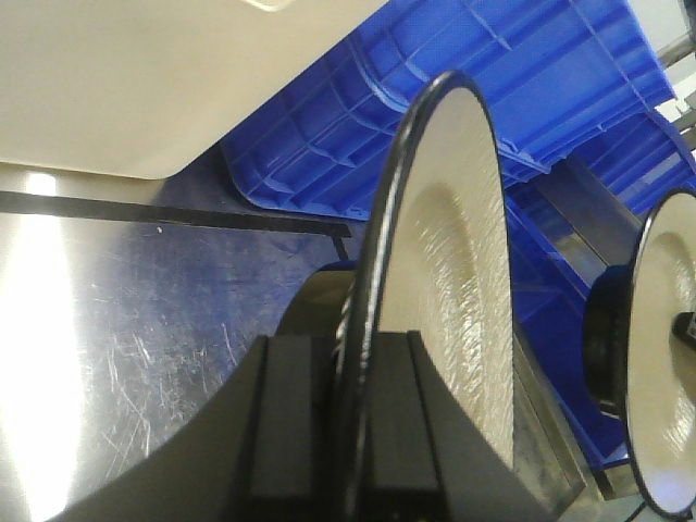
From the spot at pixel [179, 219], how far is the spot at pixel [311, 442], in mm?
359 mm
From the spot at pixel [148, 112], how far is the spot at pixel [44, 322], in mm?
136 mm
From the spot at pixel [336, 431], how far is the spot at pixel [567, 477], in mm?
722 mm
Is the spot at pixel [567, 477] nearer to the camera than the spot at pixel [179, 219], or the other way round?
That would be the spot at pixel [179, 219].
